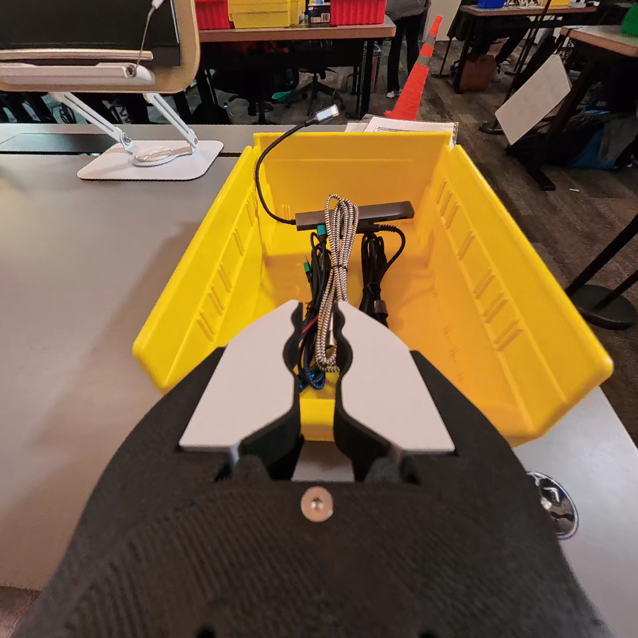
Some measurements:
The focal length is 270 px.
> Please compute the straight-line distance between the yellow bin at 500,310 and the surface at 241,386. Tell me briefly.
Approximately 6.9 inches.
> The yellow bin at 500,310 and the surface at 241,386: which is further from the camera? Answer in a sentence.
It's the yellow bin at 500,310.
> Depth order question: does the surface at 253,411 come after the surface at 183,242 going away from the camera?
no
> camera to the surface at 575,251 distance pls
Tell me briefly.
About 55.5 inches.
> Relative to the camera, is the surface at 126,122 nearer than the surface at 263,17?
no
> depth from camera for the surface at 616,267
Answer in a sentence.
The camera is 52.3 inches from the surface at 616,267.
